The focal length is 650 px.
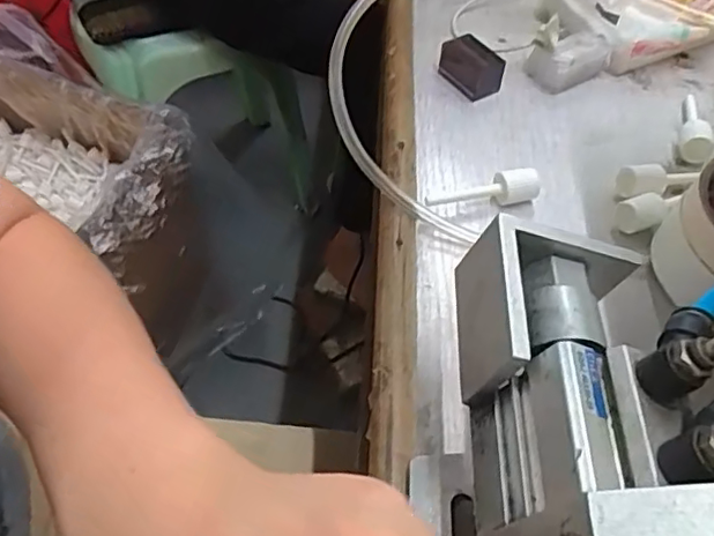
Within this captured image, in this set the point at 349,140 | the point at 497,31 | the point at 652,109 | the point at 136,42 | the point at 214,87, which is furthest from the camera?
the point at 214,87

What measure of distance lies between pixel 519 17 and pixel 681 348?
1.210ft

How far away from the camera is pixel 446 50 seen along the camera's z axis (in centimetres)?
43.6

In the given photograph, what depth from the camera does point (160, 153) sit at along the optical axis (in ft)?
2.433

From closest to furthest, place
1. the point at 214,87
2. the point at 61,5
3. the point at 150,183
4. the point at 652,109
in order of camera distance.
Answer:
the point at 652,109 → the point at 150,183 → the point at 61,5 → the point at 214,87

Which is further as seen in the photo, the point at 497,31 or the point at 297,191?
the point at 297,191

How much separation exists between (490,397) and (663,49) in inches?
13.10

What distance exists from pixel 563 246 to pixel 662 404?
7.3 centimetres

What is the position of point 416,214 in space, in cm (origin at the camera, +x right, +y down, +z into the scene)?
(3.2, -2.9, 35.3)

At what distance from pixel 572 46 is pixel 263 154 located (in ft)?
3.217

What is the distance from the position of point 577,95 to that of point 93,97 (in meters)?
0.627

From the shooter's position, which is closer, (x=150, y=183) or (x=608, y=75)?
(x=608, y=75)

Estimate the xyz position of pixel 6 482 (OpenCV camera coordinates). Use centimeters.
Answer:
(-20.0, 12.2, 37.0)

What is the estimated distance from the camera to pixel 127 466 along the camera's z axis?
17.7cm

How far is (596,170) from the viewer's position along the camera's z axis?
1.252ft

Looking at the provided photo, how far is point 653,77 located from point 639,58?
1.9 cm

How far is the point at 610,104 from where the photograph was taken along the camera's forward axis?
428mm

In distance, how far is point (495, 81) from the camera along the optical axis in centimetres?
42.4

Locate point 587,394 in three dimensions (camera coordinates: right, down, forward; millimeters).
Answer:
(66, 36, 187)

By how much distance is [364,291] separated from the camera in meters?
1.059

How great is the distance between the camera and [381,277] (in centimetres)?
33.1

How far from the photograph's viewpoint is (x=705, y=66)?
450mm

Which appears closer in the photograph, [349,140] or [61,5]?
[349,140]
